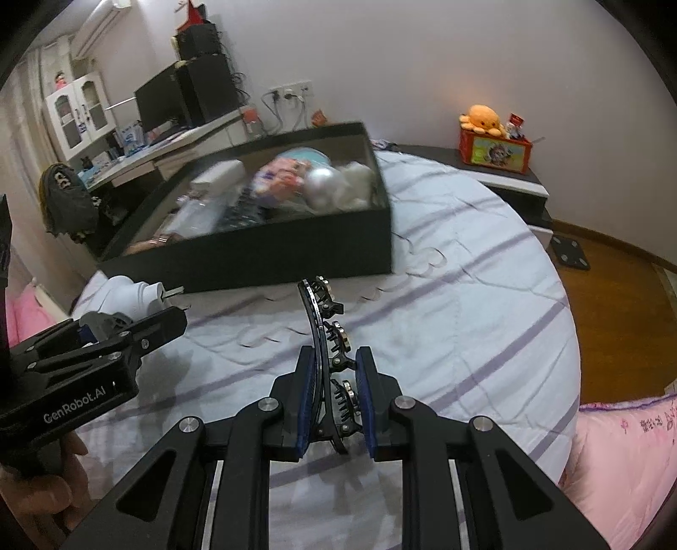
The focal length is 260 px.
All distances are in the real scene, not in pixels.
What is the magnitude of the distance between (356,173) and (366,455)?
0.20 metres

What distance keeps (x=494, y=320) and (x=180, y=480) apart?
0.17 m

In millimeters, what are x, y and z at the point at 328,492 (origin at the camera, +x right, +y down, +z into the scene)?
(-3, 97, 97)

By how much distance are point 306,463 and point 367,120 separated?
1.41 m

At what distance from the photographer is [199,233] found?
0.738ft

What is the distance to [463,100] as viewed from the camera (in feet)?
2.91

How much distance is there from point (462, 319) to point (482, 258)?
0.205 feet

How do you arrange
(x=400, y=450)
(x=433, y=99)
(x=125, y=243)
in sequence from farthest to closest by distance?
(x=433, y=99), (x=125, y=243), (x=400, y=450)

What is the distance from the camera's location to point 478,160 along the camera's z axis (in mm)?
920

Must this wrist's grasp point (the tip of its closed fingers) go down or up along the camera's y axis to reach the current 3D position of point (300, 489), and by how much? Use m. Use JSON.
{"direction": "down", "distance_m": 0.061}

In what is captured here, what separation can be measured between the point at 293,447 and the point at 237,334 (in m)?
0.12

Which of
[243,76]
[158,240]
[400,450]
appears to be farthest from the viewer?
[243,76]

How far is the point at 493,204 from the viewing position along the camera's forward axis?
0.22m

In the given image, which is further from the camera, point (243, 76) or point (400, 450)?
point (243, 76)

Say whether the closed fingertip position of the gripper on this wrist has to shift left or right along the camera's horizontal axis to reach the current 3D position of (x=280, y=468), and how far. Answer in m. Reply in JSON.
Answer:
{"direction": "left", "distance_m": 0.028}

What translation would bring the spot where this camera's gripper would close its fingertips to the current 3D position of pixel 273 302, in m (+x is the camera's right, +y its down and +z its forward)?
(-0.044, -0.028, 0.055)

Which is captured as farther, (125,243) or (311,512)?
(125,243)

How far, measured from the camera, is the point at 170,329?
130mm

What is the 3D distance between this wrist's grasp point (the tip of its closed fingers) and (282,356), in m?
0.04

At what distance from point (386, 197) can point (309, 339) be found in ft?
0.33

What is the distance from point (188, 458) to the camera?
51 millimetres

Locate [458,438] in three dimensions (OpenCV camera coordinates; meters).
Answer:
(0.038, 0.045, 0.064)

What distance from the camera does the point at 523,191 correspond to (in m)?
0.80

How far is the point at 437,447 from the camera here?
0.188ft

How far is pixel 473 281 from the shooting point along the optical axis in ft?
0.54

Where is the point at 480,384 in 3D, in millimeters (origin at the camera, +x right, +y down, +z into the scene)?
(80, 51, 119)

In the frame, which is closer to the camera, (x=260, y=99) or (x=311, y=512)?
(x=311, y=512)
